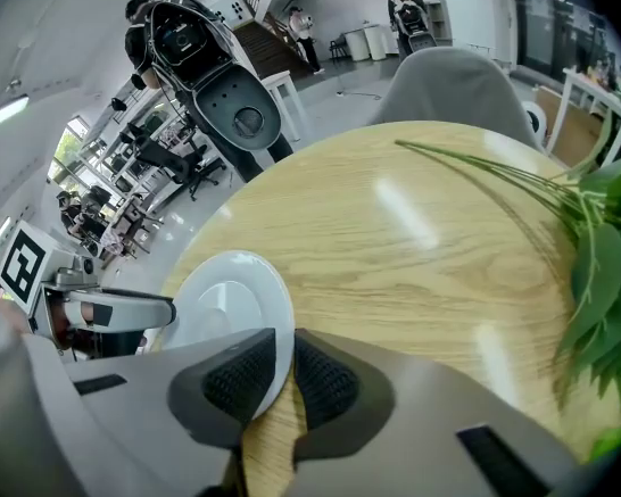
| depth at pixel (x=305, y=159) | 21.7 centimetres |
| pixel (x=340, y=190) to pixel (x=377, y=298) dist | 10.9 centimetres |
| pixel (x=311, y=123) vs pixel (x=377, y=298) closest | pixel (x=377, y=298) |
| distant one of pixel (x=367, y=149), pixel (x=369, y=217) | pixel (x=367, y=149) |
